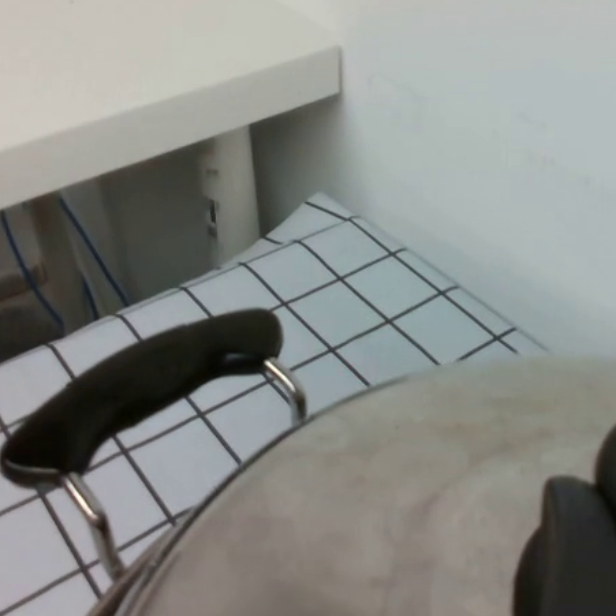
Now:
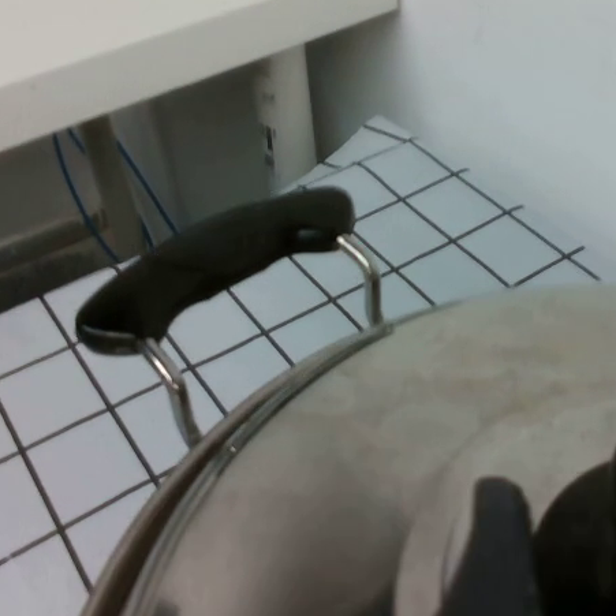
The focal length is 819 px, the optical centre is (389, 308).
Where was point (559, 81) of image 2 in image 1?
[490, 171]
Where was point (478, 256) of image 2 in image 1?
[413, 336]
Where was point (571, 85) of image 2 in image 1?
[501, 175]
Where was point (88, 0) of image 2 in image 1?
[32, 82]
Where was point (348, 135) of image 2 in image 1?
[291, 211]
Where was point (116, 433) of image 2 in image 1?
[46, 520]
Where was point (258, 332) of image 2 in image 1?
[195, 414]
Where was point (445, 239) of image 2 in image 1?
[382, 319]
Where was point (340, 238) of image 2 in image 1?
[267, 361]
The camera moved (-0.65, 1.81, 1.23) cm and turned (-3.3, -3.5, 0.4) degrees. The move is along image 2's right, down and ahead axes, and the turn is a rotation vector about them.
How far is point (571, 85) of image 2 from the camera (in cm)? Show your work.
Same point in image 1: (501, 175)
Lens distortion: small
Corrected for the turn = (501, 175) rotated by (3.3, 3.5, -0.4) degrees = (553, 123)
Disparity in y = 123 - 85 = 38 px
Pixels from centre = 123 - 308 = -185 px
Depth = (focal length * move down - pixels from centre * move ahead) / disparity = (819 * 1.81 - (-185) * 1.23) / 38 = (1482.39 - (-227.55)) / 38 = 1709.94 / 38 = 45.0 cm
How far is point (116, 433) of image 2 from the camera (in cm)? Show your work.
Same point in image 1: (46, 520)
Lens distortion: small
Corrected for the turn = (46, 520) rotated by (3.3, 3.5, -0.4) degrees = (109, 468)
Disparity in y = 468 - 433 = 35 px
Pixels from centre = 468 - 308 = 160 px
Depth = (focal length * move down - pixels from centre * move ahead) / disparity = (819 * 1.81 - 160 * 1.23) / 35 = (1482.39 - 196.8) / 35 = 1285.59 / 35 = 36.7 cm
